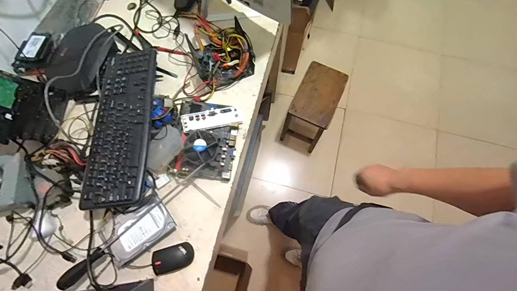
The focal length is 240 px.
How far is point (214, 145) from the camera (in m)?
0.598
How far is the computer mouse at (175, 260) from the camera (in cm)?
57.0
